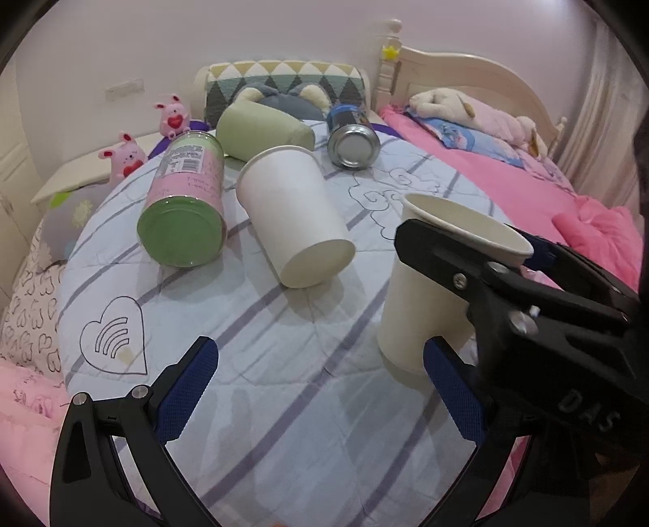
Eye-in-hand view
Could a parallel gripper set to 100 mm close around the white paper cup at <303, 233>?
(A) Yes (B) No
A
